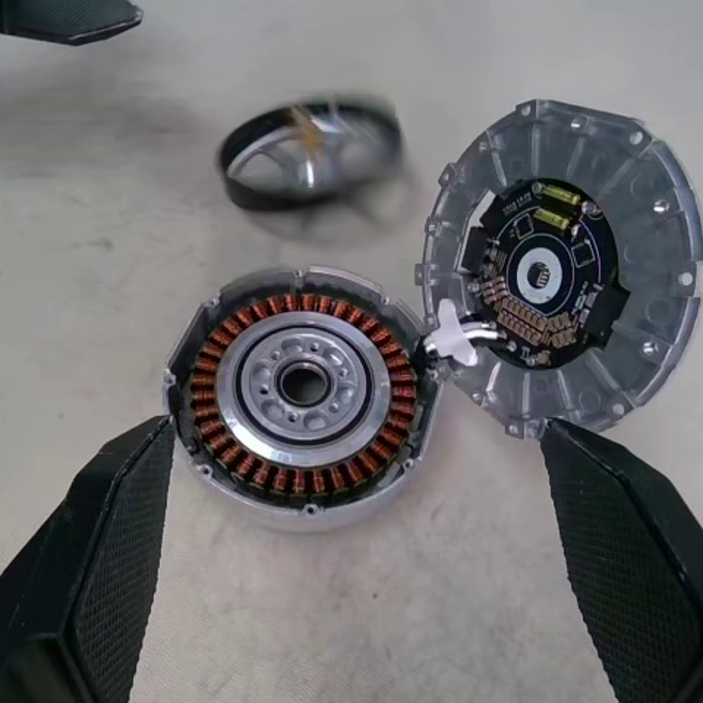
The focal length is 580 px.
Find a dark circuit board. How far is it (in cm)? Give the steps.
Pixel: (541, 255)
Opposite edges: (513, 188), (578, 354)
Size in pixels = sqrt((578 - 513)^2 + (354 - 188)^2) = 178 px
Actual size ≈ 5.1 cm
Depth = focal length * actual size / size in pixels = 580 * 5.1 / 178 = 16.6 cm
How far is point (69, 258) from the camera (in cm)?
24.6
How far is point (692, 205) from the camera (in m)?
0.121
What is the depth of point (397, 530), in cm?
19.3
